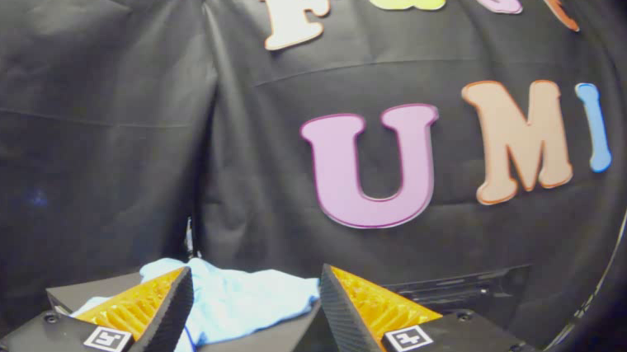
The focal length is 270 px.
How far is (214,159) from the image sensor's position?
2.178 feet

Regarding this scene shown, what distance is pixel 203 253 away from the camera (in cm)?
65.9

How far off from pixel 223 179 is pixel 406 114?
1.575ft

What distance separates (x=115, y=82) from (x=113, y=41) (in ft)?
0.39

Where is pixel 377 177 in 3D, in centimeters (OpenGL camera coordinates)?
(14.2, -0.5, -58.7)

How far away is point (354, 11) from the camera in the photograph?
60.1 centimetres

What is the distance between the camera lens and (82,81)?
0.34 meters

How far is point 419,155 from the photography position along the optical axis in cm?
54.6

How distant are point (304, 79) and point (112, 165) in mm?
496

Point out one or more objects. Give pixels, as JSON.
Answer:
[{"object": "light-blue garment", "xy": [233, 302]}]

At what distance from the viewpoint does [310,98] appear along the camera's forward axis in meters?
0.63

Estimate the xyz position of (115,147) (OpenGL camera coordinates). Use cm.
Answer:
(-37.5, 5.9, -41.6)

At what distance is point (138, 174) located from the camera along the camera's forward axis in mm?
464

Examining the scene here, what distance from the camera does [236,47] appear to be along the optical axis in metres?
0.69

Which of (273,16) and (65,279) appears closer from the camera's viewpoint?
(65,279)

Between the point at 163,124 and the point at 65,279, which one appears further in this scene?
the point at 163,124

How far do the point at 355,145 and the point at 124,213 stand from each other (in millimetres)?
518

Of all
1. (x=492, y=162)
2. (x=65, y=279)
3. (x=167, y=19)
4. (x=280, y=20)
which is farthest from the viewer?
(x=280, y=20)
